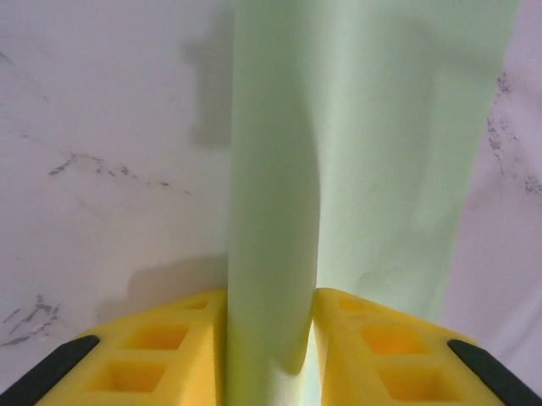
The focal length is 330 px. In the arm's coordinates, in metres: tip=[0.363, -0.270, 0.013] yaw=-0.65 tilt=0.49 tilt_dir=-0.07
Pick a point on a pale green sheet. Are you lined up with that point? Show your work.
Pale green sheet: at (362, 96)
Spot straight below the gripper: (273, 304)
Gap right in the image ≈ 0.027 m
Gap up in the image ≈ 0.058 m
Image right, in the arm's axes = (cos(yaw), sin(yaw)) = (cos(-0.65), sin(-0.65)) = (0.796, -0.605)
Image up, in the arm's axes = (-sin(yaw), cos(yaw)) = (0.605, 0.796)
Move = gap right × image right + gap up × image up = 0.027 × (0.796, -0.605) + 0.058 × (0.605, 0.796) = (0.057, 0.030) m
Target = tip + move = (0.363, -0.270) + (0.057, 0.030) = (0.420, -0.240) m
Length of the move = √(0.057² + 0.030²) = 0.064 m
Lined up (within 0.02 m)? 0.064 ≥ 0.02, so no
